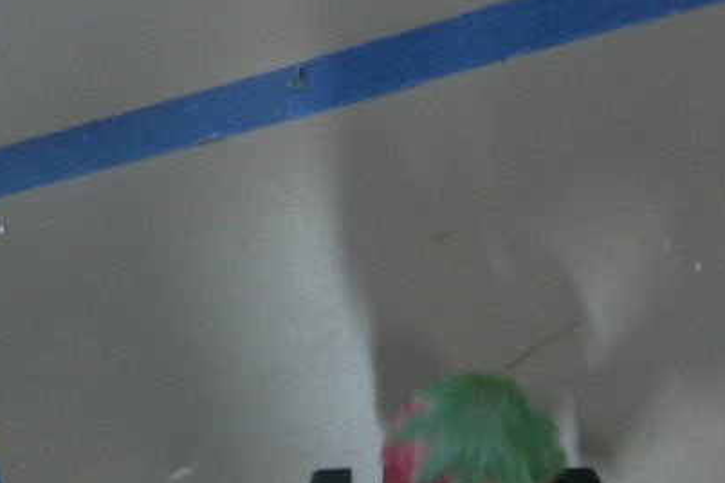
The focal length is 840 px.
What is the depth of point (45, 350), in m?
0.182
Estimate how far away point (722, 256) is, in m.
0.153
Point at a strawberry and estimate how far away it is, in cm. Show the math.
Pixel: (471, 458)
Edges: (382, 465), (559, 470)
Span in the image = sqrt((559 - 382)^2 + (470 - 465)^2) = 177 px
Real span ≈ 3.0 cm
Distance = focal length * real span / span in the image = 840 * 3.0 / 177 = 14.2 cm
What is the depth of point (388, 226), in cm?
16.2
